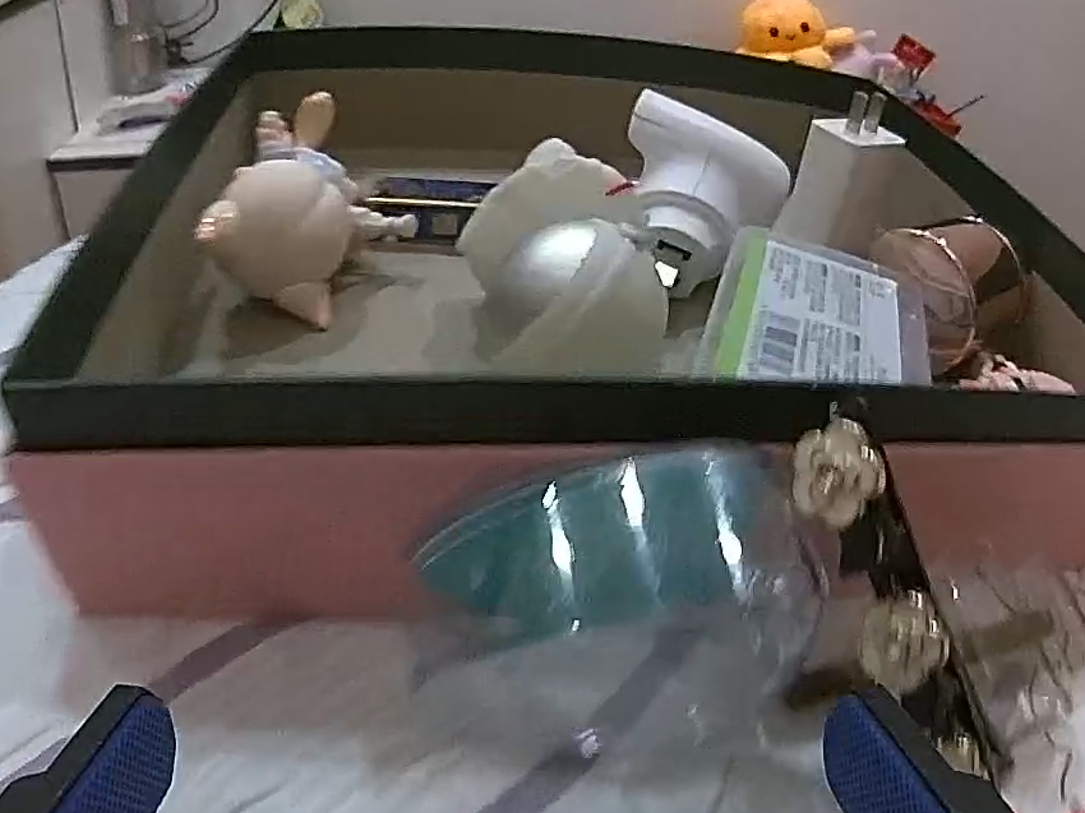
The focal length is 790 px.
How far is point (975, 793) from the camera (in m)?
0.07
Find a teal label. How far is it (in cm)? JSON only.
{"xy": [614, 545], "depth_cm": 12.1}
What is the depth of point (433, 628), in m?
0.15
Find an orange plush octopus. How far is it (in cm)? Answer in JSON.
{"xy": [786, 27], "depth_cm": 100.1}
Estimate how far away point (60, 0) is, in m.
0.92
